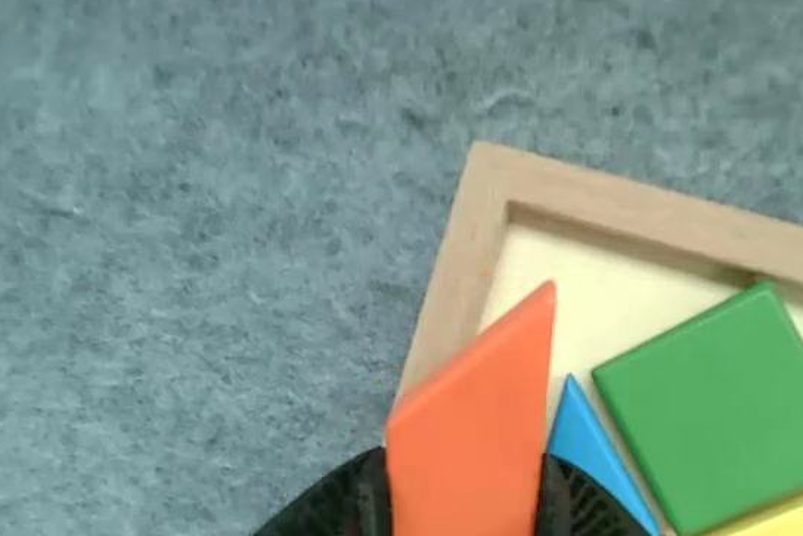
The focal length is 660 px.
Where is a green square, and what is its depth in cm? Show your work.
Location: (722, 405)
Endpoints: (682, 325), (771, 500)
Size in pixels = sqrt((771 - 682)^2 + (500 - 325)^2) = 196 px
Actual size ≈ 3.4 cm
Distance = focal length * actual size / size in pixels = 660 * 3.4 / 196 = 11.4 cm
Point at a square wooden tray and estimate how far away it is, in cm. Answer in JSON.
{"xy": [639, 257], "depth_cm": 12.8}
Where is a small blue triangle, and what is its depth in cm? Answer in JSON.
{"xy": [577, 436], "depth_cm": 12.6}
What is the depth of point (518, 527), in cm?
11.2
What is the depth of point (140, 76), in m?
0.15
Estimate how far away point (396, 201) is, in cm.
14.0
